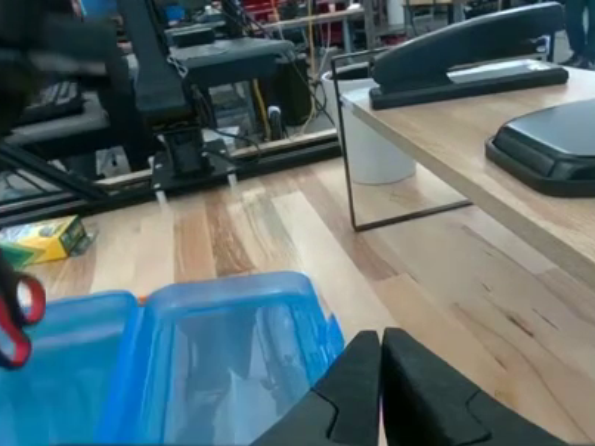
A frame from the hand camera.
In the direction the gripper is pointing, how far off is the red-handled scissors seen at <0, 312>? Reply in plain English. Estimated 0.207 meters.
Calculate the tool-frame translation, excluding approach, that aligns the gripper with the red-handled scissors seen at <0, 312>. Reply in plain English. The gripper should go 0.250 meters left and 0.093 meters down.
